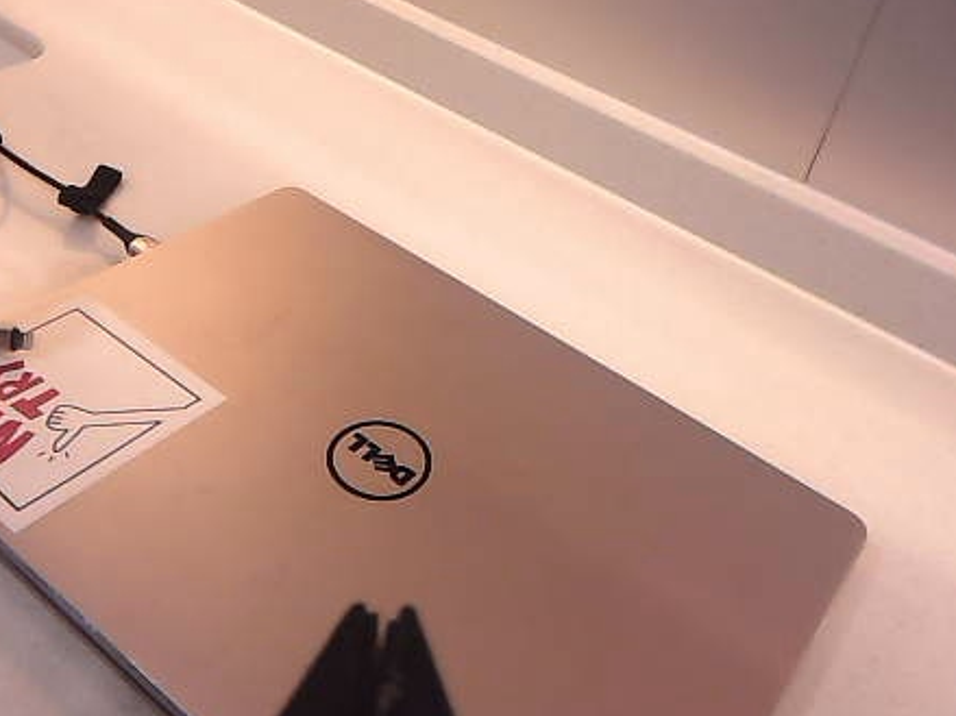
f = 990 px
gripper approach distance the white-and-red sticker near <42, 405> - 22.5 cm
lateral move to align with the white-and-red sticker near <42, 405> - 16.0 cm to the left
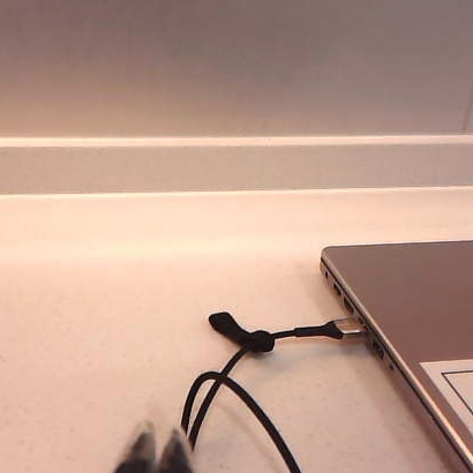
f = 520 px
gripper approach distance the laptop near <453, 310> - 18.6 cm
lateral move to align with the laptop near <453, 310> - 15.0 cm to the right
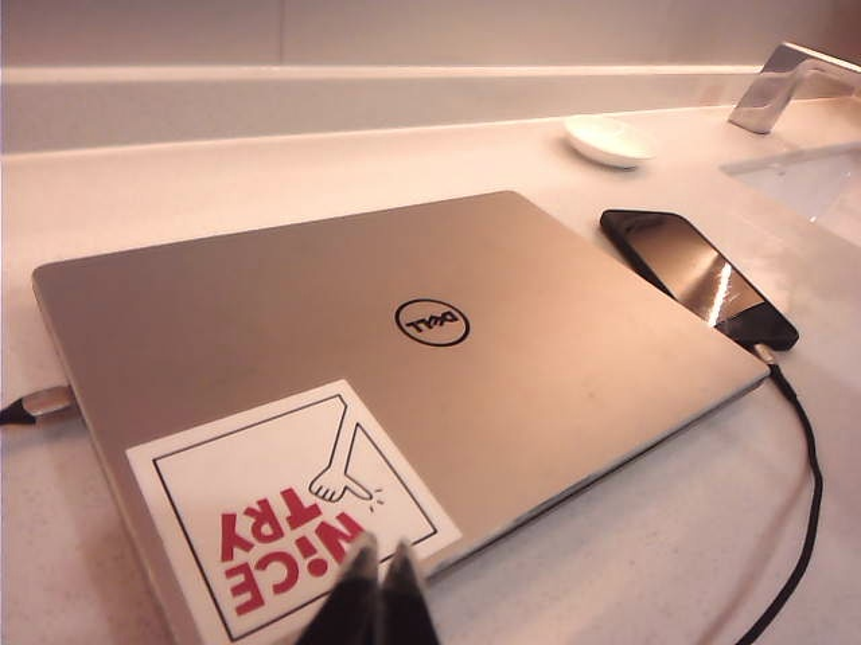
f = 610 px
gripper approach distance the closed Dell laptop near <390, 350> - 18.9 cm
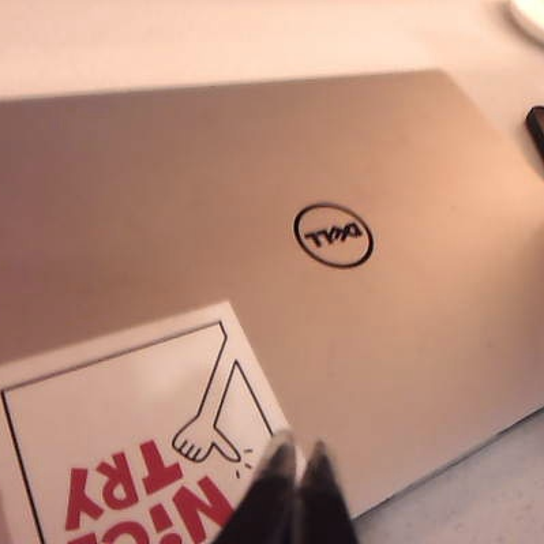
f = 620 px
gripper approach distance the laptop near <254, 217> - 18.5 cm
